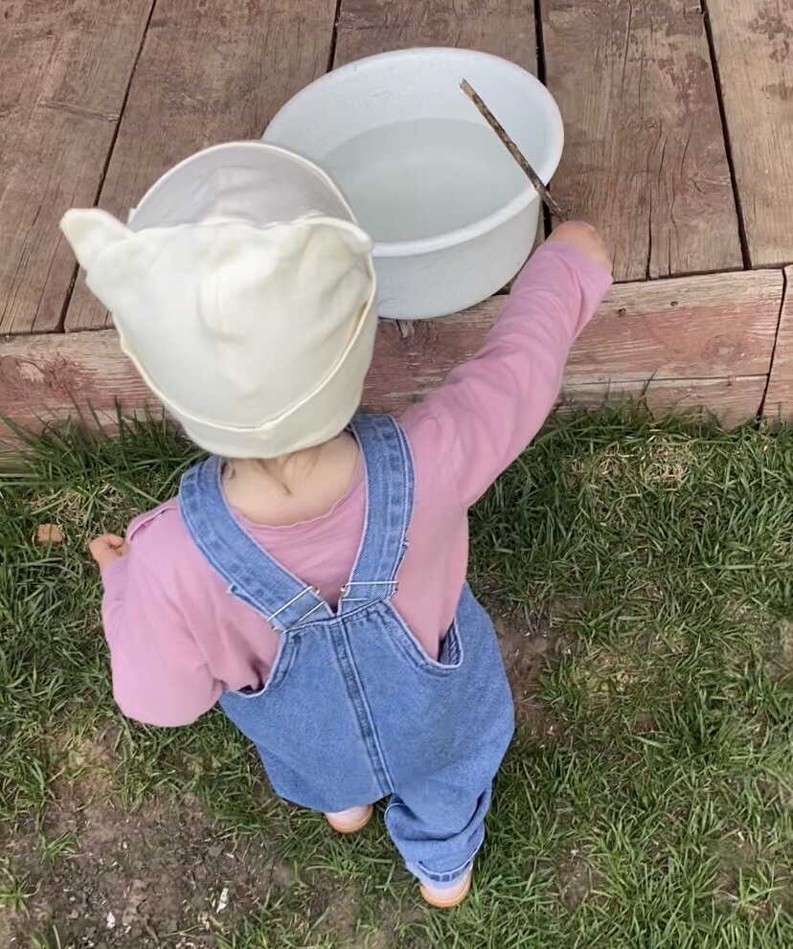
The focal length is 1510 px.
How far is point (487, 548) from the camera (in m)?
1.877
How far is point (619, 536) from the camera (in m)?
1.860
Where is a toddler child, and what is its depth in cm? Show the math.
Position in the image: (320, 499)
Endpoints: (245, 143), (429, 901)
Apparent size = √((429 - 245)² + (901 - 143)²) = 780 px
Real size ≈ 63.9 cm
Distance = focal length · real size / apparent size = 1510 · 63.9 / 780 = 123.7 cm
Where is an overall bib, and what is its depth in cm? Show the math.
Position in the image: (367, 676)
Endpoints: (217, 458), (463, 871)
Apparent size = √((463 - 217)² + (871 - 458)²) = 481 px
Real size ≈ 43.2 cm
Distance = focal length · real size / apparent size = 1510 · 43.2 / 481 = 135.6 cm
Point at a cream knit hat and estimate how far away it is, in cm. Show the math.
Position in the image: (238, 297)
Endpoints: (164, 176), (328, 438)
Apparent size = √((328 - 164)² + (438 - 176)²) = 309 px
Real size ≈ 22.1 cm
Distance = focal length · real size / apparent size = 1510 · 22.1 / 309 = 108.0 cm
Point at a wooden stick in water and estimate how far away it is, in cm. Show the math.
Position in the image: (514, 151)
Endpoints: (463, 79), (565, 220)
Apparent size = √((565 - 463)² + (220 - 79)²) = 174 px
Real size ≈ 16.0 cm
Distance = focal length · real size / apparent size = 1510 · 16.0 / 174 = 138.9 cm
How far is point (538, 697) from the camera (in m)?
1.776
